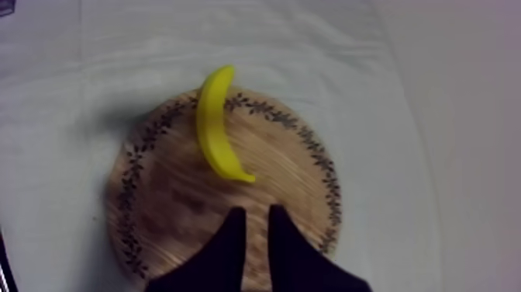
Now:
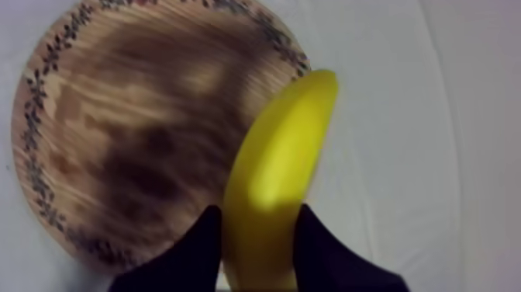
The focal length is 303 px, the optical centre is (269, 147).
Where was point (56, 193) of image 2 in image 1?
[143, 248]
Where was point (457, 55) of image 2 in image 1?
[439, 155]
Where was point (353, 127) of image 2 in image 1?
[361, 213]
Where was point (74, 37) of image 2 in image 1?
[169, 129]
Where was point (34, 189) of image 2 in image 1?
[124, 241]
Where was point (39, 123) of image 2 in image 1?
[134, 190]
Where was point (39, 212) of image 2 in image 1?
[125, 261]
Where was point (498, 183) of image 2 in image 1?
[471, 252]
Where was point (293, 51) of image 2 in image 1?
[323, 158]
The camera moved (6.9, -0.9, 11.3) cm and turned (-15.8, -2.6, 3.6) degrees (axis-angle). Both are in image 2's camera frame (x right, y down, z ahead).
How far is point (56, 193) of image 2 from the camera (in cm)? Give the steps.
In image 1: (143, 248)
Lens distortion: too large to triangulate
Depth by eye ≈ 22.3 cm
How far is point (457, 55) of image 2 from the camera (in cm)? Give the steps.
In image 1: (439, 155)
Lens distortion: too large to triangulate
Depth by eye ≈ 35.2 cm
